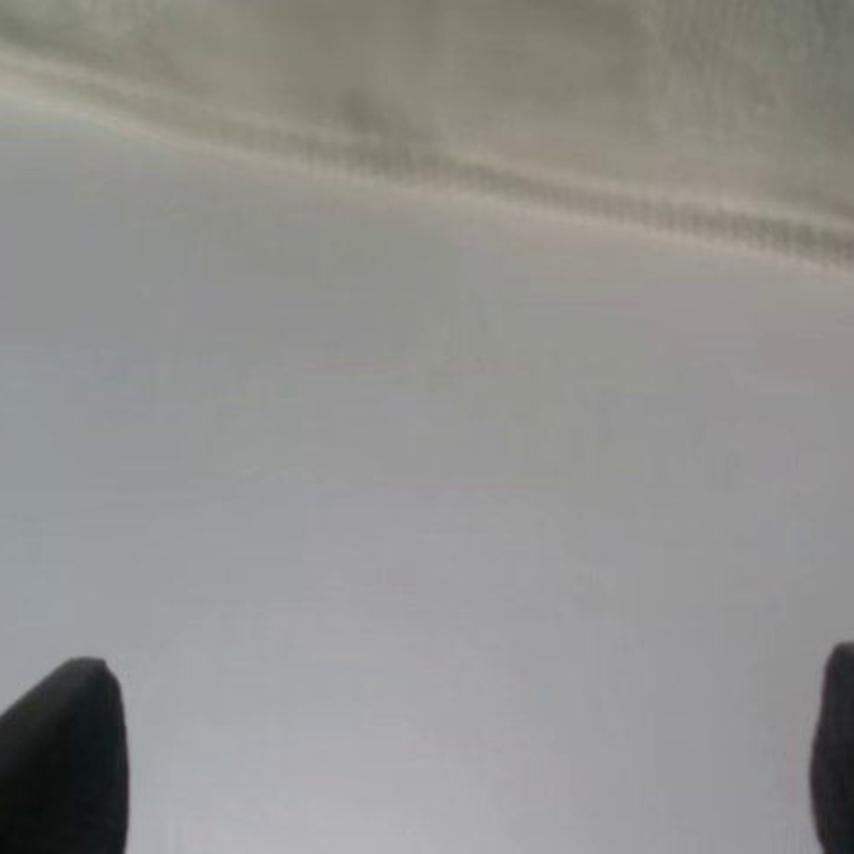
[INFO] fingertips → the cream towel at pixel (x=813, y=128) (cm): 9.6
